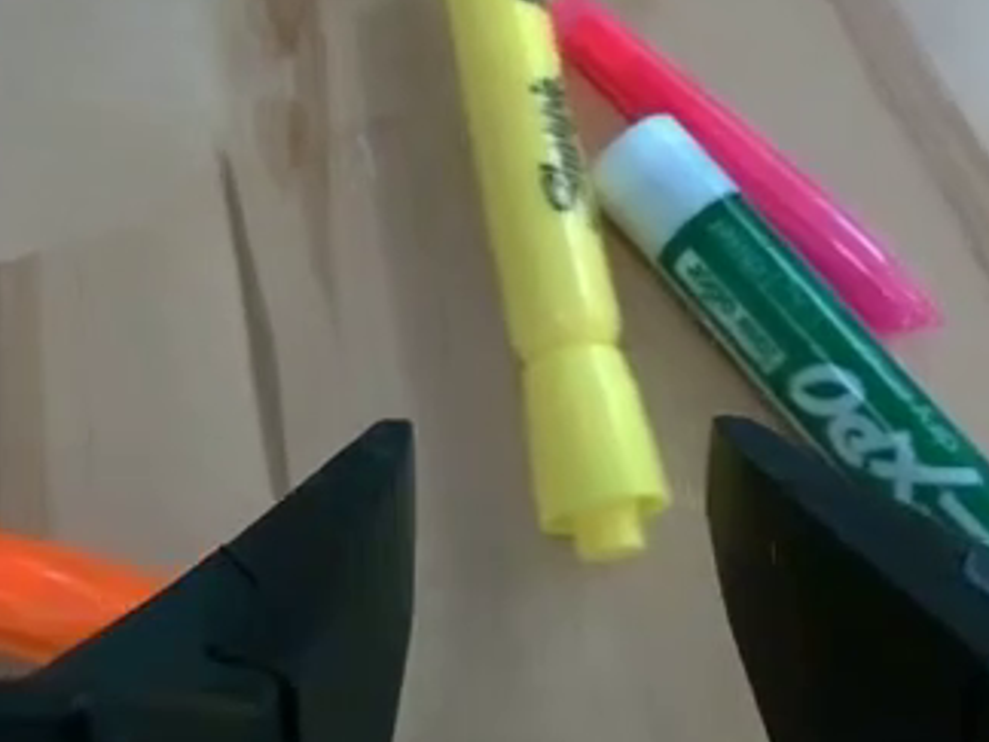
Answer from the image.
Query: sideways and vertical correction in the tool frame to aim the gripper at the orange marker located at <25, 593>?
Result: 7.2 cm left, 2.7 cm down
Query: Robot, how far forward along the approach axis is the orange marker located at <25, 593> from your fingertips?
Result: approx. 1.4 cm
